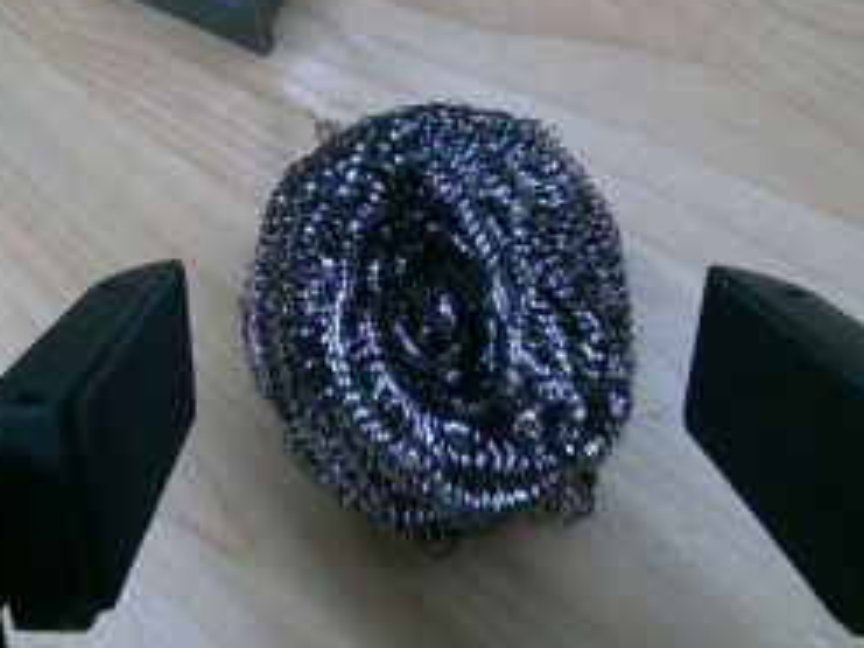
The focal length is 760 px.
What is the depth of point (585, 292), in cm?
10.6
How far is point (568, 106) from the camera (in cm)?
16.0
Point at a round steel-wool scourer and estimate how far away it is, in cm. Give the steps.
Position in the image: (438, 313)
Edges: (395, 110), (481, 529)
Apparent span = √((481 - 395)² + (529 - 110)²) = 428 px
Actual span ≈ 6.0 cm
Depth = focal length × actual span / apparent span = 760 × 6.0 / 428 = 10.7 cm
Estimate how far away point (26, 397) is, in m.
0.07
